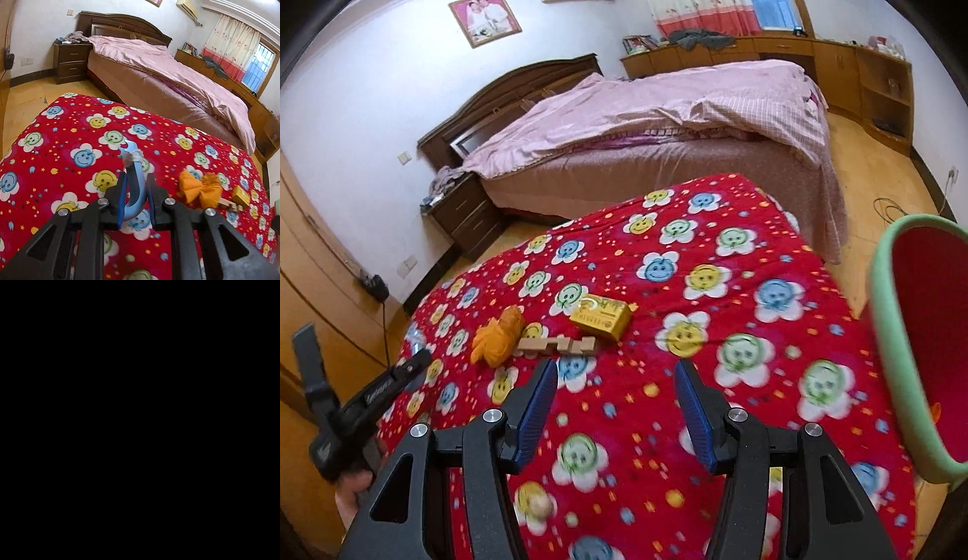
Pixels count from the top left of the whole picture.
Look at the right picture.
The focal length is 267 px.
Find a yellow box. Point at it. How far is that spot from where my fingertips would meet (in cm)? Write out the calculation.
Where the fingertips would meet: pixel (621, 368), depth ≈ 12.9 cm
Yellow box: pixel (601, 319), depth ≈ 19.4 cm
Forward = object depth - fingertip depth = 19.4 - 12.9 = 6.5 cm
Right of the fingertips ≈ -1.4 cm
Down from the fingertips ≈ -1.9 cm
Straight-line distance = sqrt(forward^2 + right^2 + down^2) = sqrt(6.5^2 + (-1.4)^2 + (-1.9)^2) = 6.9 cm
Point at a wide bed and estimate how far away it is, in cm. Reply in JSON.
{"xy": [667, 143], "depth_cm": 67.9}
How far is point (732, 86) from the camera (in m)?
0.755
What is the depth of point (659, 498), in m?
0.116
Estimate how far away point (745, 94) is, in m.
0.489
